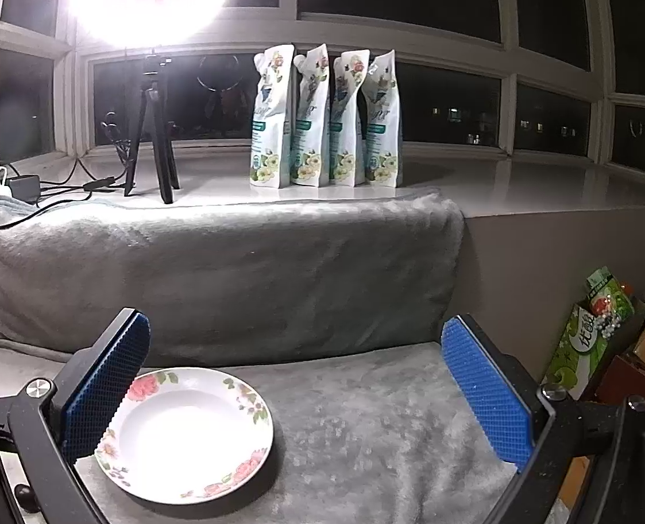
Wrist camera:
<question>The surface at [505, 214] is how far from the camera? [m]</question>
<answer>0.453 m.</answer>
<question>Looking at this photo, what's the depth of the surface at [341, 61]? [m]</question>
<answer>0.516 m.</answer>
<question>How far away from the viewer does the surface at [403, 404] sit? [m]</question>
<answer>0.380 m.</answer>
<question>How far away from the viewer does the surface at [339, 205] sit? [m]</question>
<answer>0.422 m.</answer>
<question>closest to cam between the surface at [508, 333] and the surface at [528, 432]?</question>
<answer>The surface at [528, 432].</answer>
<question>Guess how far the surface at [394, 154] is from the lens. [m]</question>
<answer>0.549 m.</answer>
